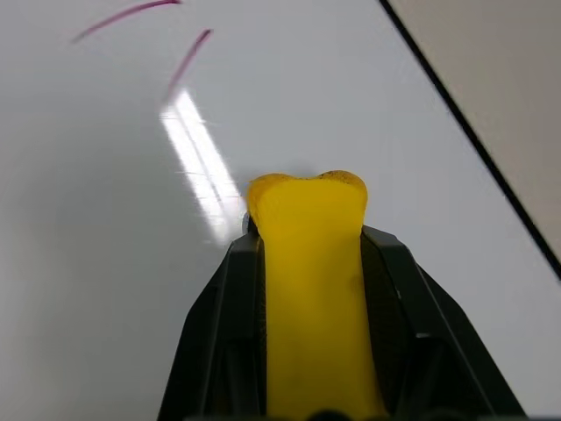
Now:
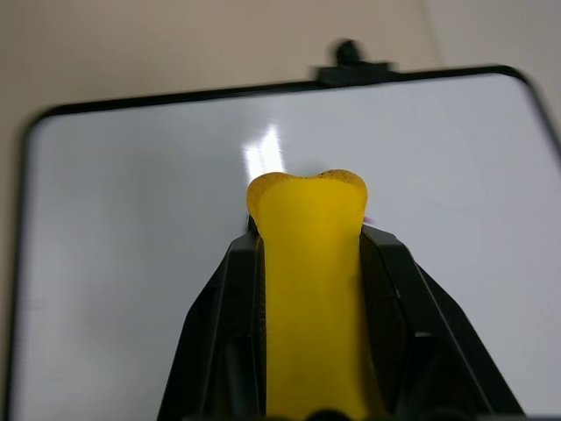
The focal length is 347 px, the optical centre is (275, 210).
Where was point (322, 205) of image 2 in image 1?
moved
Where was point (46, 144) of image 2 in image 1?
out of view
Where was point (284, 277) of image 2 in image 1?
moved
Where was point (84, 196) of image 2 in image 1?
out of view
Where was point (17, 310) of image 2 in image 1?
out of view
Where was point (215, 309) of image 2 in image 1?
on the gripper
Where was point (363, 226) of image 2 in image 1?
on the gripper
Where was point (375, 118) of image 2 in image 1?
out of view
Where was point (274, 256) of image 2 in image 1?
moved
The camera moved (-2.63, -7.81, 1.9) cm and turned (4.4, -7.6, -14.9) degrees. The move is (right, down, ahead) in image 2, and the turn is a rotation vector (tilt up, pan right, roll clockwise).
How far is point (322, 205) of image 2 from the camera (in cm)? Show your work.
Same point in image 1: it moved, so can't triangulate
Depth: about 9.4 cm
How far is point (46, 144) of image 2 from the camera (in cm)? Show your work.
Same point in image 1: out of view, so can't triangulate
Depth: about 11.8 cm
